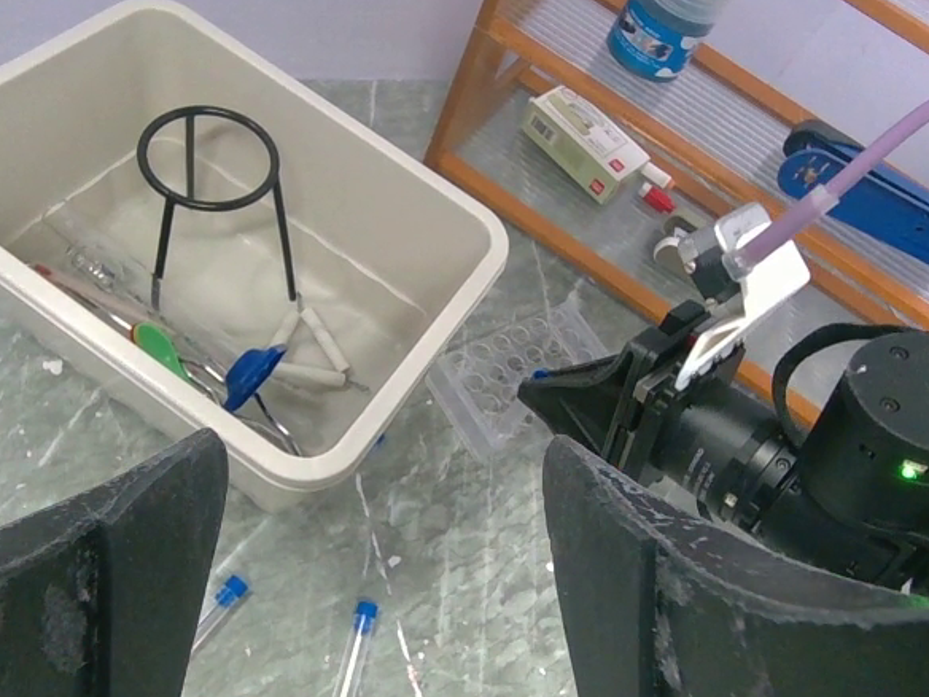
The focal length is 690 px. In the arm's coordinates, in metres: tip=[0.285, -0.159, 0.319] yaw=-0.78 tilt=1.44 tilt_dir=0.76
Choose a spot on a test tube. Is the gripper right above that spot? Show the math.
Test tube: at (365, 616)
Spot straight below the gripper: (262, 658)
Offset right in the picture ≈ 0.057 m
Offset up in the picture ≈ 0.025 m
Picture right, in the arm's axes = (cos(yaw), sin(yaw)) = (cos(-0.78), sin(-0.78)) = (0.711, -0.703)
Picture up, in the arm's axes = (-sin(yaw), cos(yaw)) = (0.703, 0.711)
Move = offset right · picture right + offset up · picture up = 0.057 · (0.711, -0.703) + 0.025 · (0.703, 0.711) = (0.058, -0.022) m
Goal = tip + move = (0.285, -0.159) + (0.058, -0.022) = (0.343, -0.181) m
Length of the move = √(0.058² + (-0.022)²) = 0.062 m
Lined up (within 0.02 m)? 0.062 ≥ 0.02, so no
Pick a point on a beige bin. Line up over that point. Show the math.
Beige bin: at (8, 161)
Spot straight below the gripper: (262, 658)
Offset right in the picture ≈ -0.191 m
Offset up in the picture ≈ 0.251 m
Picture right, in the arm's axes = (cos(yaw), sin(yaw)) = (cos(-0.78), sin(-0.78)) = (0.711, -0.703)
Picture up, in the arm's axes = (-sin(yaw), cos(yaw)) = (0.703, 0.711)
Move = offset right · picture right + offset up · picture up = -0.191 · (0.711, -0.703) + 0.251 · (0.703, 0.711) = (0.041, 0.313) m
Goal = tip + move = (0.285, -0.159) + (0.041, 0.313) = (0.326, 0.154) m
Length of the move = √(0.041² + 0.313²) = 0.316 m
Lined up before moving (within 0.02 m)? 0.316 ≥ 0.02, so no
